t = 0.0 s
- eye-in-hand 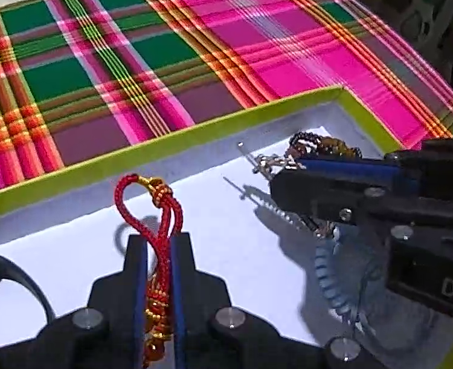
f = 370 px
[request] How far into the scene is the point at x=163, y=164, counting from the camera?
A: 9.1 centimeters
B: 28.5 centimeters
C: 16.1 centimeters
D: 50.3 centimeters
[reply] C
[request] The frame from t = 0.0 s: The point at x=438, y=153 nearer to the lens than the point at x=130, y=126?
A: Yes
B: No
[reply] A
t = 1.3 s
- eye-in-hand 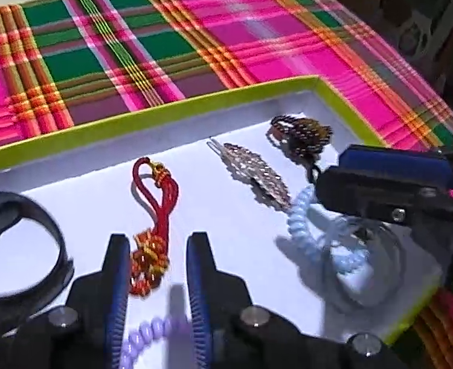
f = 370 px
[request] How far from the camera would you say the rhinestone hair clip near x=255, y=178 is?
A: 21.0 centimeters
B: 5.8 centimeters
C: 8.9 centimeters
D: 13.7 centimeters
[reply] A
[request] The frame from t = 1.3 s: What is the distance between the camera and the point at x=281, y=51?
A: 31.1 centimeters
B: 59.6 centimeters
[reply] A
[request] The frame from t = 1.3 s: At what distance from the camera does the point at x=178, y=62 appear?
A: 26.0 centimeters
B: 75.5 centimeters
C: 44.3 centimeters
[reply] A
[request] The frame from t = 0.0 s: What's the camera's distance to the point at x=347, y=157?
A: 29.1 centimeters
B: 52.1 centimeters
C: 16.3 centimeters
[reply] C
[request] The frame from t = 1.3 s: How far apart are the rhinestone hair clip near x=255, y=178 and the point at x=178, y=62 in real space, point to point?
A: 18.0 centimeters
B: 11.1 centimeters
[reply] B
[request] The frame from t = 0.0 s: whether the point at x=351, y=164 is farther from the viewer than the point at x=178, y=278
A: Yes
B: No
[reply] A
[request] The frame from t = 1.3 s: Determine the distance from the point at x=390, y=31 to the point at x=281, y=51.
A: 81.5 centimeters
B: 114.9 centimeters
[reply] B
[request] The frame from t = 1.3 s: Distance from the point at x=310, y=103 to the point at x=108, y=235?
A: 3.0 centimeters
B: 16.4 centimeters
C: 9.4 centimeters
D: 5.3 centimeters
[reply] B
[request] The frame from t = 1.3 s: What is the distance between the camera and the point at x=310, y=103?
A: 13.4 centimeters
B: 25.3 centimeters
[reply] B
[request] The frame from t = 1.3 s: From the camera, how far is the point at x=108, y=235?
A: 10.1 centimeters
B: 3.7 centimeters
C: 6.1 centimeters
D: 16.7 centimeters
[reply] D
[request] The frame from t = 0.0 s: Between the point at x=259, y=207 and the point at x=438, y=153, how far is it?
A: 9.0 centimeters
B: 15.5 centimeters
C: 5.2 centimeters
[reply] A
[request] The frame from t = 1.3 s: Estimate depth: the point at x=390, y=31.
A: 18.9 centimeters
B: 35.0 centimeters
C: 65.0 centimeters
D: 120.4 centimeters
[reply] D
